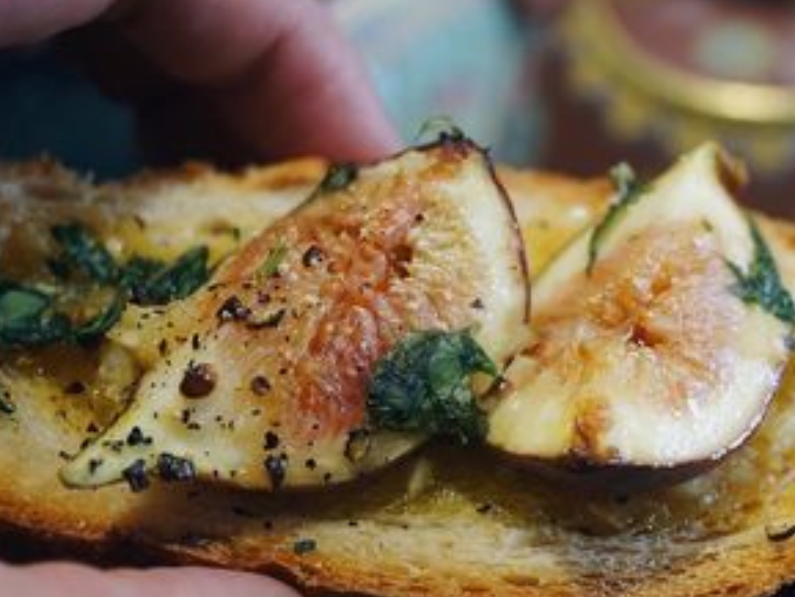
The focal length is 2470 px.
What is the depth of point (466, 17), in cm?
38.8
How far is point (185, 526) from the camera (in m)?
0.224
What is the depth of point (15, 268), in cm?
24.1
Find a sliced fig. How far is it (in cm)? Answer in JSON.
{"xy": [328, 334], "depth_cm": 22.5}
